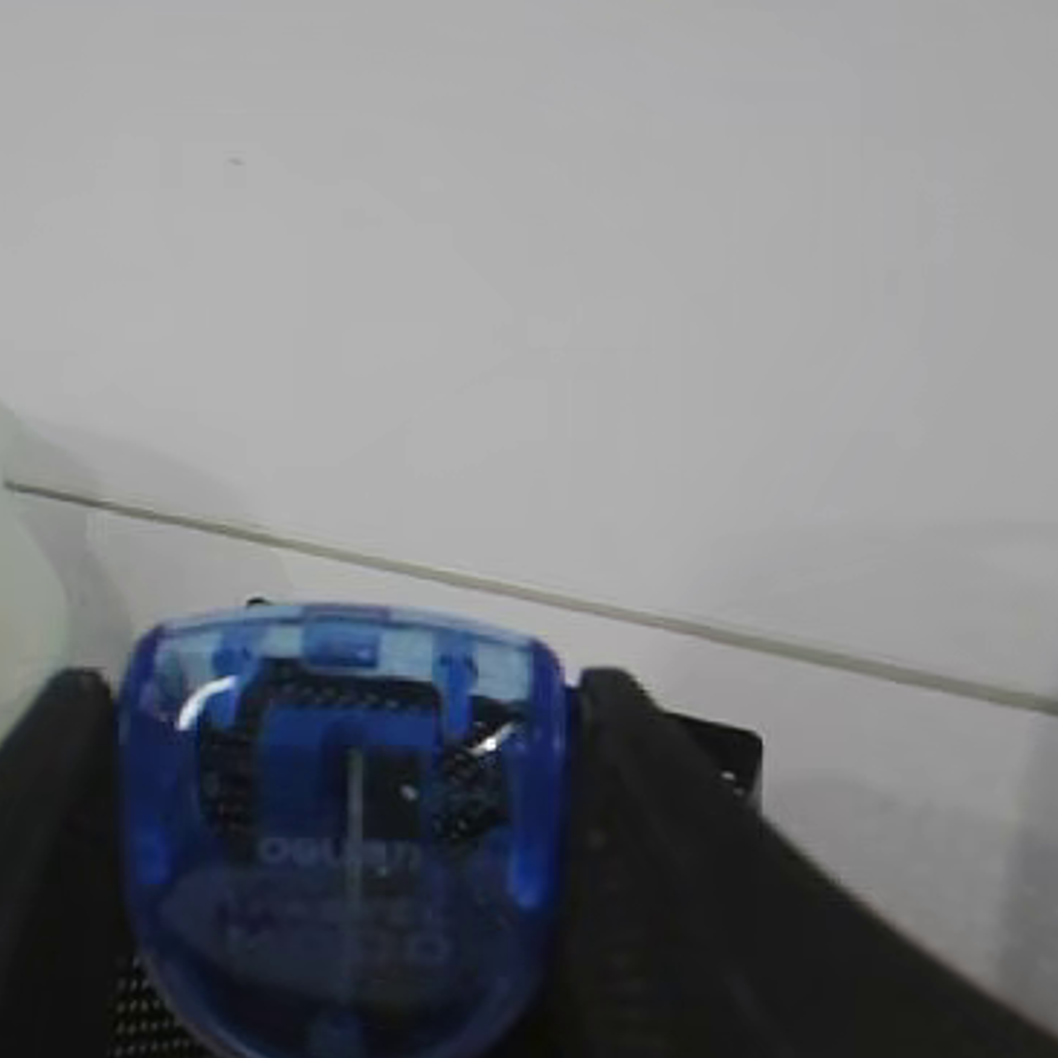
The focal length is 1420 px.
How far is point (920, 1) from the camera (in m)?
0.495
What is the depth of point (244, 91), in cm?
53.4
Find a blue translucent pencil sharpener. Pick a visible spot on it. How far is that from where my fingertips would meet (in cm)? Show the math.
Where the fingertips would meet: pixel (331, 709), depth ≈ 12.1 cm
Blue translucent pencil sharpener: pixel (343, 772), depth ≈ 10.7 cm
Forward = object depth - fingertip depth = 10.7 - 12.1 = -1.4 cm
Right of the fingertips ≈ 0.1 cm
Down from the fingertips ≈ 0.2 cm
Total distance = √(forward² + right² + down²) = √((-1.4)² + 0.1² + 0.2²) = 1.4 cm
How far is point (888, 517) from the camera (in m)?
0.329
